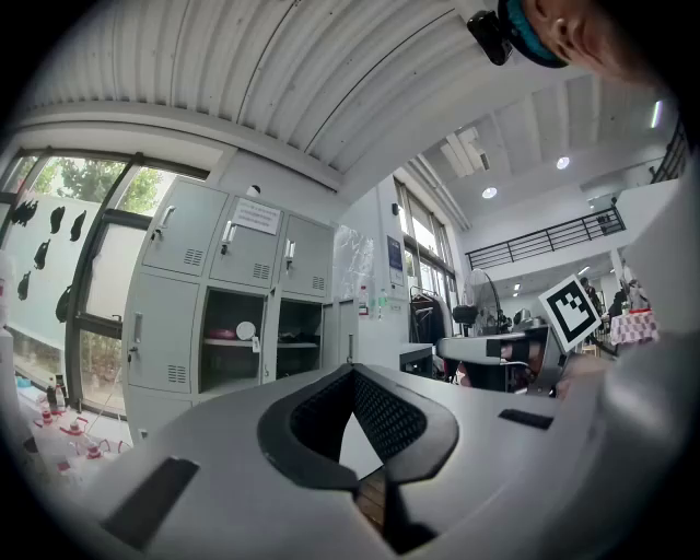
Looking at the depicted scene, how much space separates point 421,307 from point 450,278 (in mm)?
3091

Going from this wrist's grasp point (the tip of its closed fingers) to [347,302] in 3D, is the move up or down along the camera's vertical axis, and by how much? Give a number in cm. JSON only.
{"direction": "down", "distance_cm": 4.1}

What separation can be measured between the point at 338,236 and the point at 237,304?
2.536ft

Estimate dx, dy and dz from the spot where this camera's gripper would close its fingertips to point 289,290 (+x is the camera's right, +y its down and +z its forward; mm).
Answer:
(-287, -8, 646)

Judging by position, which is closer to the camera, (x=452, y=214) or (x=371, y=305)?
(x=371, y=305)

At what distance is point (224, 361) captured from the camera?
77.4cm

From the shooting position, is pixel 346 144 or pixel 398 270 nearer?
pixel 346 144

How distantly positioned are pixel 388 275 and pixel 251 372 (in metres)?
1.71

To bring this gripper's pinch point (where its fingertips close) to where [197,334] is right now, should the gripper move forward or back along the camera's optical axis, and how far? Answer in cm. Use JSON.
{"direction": "forward", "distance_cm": 36.5}

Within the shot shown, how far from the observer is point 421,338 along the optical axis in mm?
2031

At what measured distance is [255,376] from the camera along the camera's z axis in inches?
29.17

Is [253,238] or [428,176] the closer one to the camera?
[253,238]

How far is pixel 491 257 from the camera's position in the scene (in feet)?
14.94

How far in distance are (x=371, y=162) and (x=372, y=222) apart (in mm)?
782

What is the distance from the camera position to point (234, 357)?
2.679 ft

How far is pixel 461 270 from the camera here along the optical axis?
4.68 m

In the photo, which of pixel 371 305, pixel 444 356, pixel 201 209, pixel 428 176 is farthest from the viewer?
pixel 428 176

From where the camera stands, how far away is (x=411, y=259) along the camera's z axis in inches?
121.64

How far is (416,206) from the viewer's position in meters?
4.11

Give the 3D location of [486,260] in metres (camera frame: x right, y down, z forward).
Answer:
(4.726, -0.689, 4.703)

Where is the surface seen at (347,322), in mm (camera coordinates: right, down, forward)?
(-5, 177, 697)

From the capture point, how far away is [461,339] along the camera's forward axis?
0.488ft

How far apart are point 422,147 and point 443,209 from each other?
14.812 feet

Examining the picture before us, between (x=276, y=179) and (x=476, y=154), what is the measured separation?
4731 mm

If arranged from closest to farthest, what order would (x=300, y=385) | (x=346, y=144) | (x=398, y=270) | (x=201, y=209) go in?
(x=300, y=385)
(x=201, y=209)
(x=346, y=144)
(x=398, y=270)

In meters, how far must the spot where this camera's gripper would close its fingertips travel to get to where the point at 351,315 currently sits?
0.58

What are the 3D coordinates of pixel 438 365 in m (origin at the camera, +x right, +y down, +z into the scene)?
(1.102, 1.047, 1.760)
